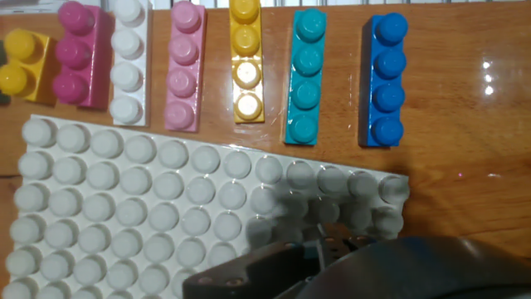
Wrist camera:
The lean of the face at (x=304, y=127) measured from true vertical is 86°.
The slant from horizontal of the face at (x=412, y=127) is 0°.
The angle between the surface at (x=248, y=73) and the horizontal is 6°.
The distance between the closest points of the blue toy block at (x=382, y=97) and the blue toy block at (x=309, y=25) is 4 cm.
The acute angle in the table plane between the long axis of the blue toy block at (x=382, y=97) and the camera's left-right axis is 88°.
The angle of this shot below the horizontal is 88°.
